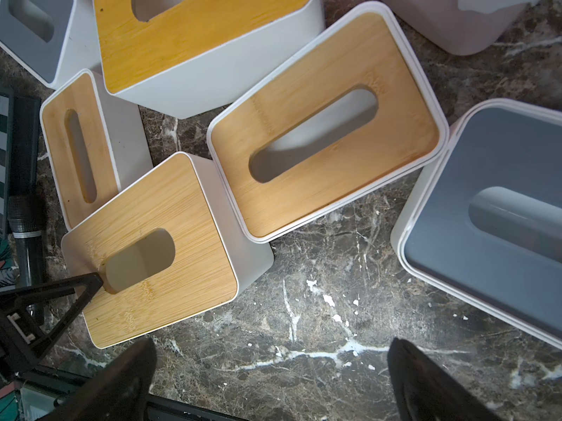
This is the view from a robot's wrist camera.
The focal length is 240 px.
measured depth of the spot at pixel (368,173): 19.0 centimetres.
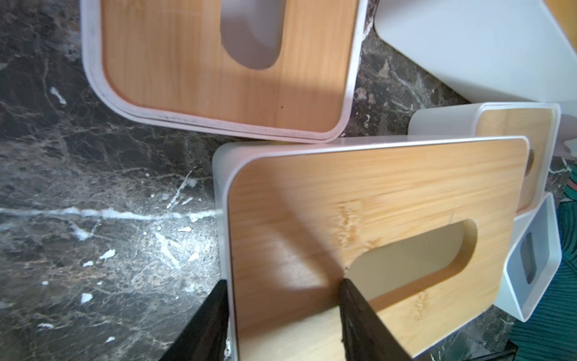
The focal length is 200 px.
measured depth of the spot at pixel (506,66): 18.0 centimetres.
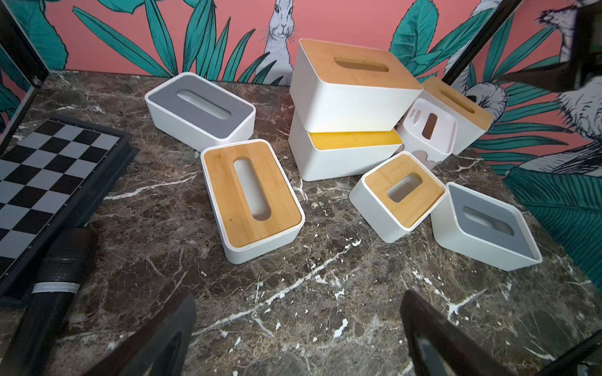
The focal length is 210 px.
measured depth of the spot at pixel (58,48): 45.4 centimetres.
